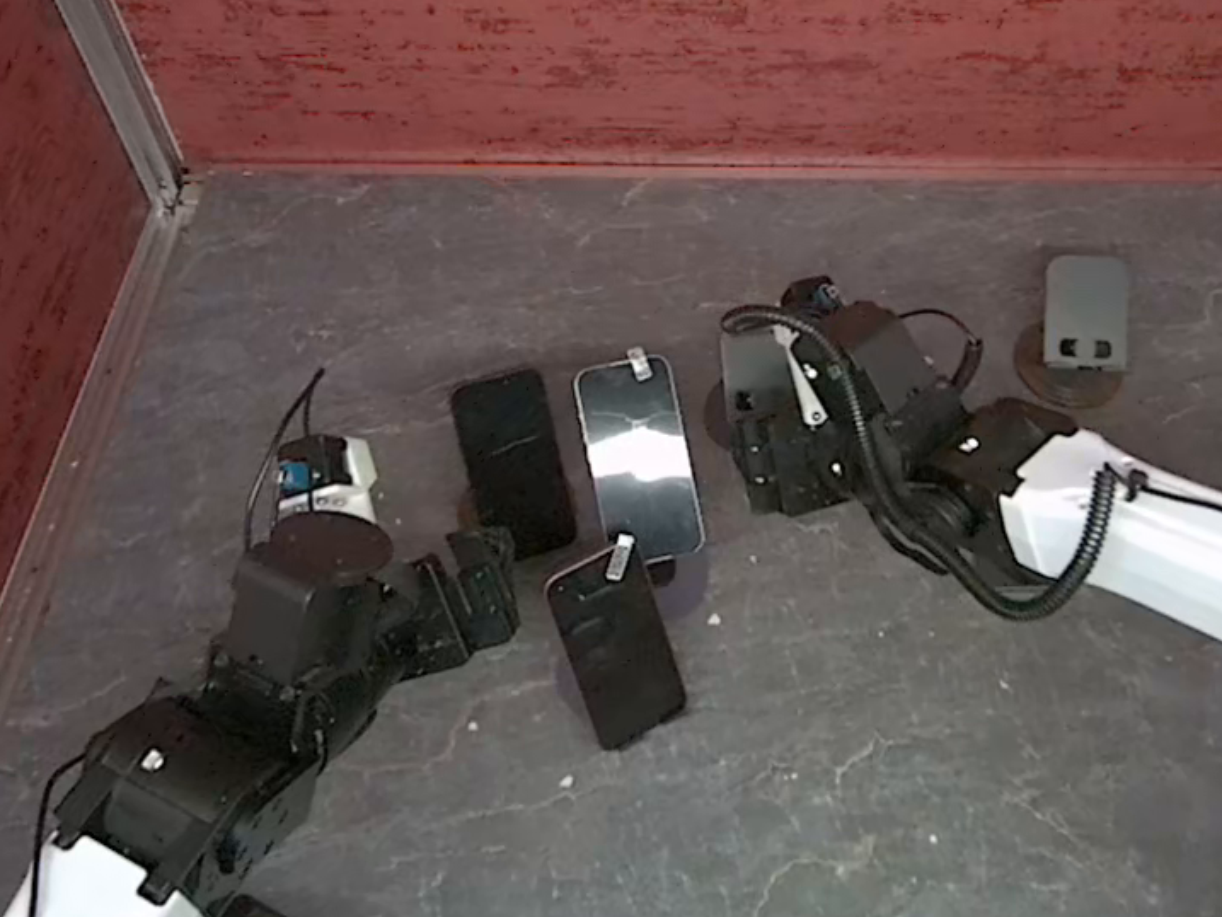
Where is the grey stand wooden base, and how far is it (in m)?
(1086, 294), 1.038 m
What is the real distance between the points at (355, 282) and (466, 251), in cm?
10.6
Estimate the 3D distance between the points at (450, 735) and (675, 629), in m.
0.180
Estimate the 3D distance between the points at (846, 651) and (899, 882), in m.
0.162
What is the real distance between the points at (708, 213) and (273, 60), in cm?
43.6
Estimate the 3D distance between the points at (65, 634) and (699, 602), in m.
0.482
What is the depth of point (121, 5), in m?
1.118
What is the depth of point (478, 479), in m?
0.916
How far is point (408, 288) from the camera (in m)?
1.141
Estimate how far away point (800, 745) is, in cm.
87.9
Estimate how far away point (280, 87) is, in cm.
119.4
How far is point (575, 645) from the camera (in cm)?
81.5
